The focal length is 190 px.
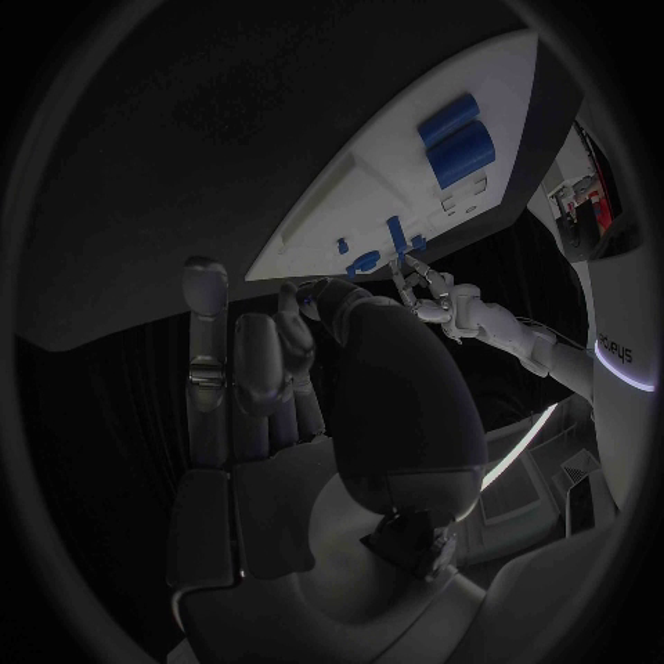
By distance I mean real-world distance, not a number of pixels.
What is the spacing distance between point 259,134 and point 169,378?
40.85 inches

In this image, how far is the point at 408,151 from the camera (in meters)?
0.123

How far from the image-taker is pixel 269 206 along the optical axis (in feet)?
0.500

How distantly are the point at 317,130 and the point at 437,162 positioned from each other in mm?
104

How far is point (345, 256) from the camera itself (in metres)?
0.331

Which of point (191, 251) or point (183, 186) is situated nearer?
point (183, 186)

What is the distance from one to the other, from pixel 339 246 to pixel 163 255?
0.642 feet

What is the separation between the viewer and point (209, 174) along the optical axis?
0.308 feet

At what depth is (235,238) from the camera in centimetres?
17.3

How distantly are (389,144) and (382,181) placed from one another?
0.035 m

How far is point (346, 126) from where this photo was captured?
9.7cm

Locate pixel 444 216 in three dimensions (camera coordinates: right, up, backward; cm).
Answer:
(21.2, 16.6, -27.3)

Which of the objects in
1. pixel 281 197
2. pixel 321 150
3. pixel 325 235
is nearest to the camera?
pixel 321 150

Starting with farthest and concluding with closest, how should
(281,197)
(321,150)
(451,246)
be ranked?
(451,246) > (281,197) > (321,150)

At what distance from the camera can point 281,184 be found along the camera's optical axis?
0.439 feet

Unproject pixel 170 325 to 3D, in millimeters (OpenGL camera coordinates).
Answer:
(-771, 22, -730)

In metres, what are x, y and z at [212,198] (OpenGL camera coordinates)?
(-0.088, 0.081, -0.113)

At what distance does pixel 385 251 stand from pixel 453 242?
1.088 ft

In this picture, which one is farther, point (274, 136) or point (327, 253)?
point (327, 253)

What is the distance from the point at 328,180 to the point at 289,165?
1.31 inches

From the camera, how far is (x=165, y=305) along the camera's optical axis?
0.683ft

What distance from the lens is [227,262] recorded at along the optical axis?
0.670 ft

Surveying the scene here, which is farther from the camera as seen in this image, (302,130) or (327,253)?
(327,253)
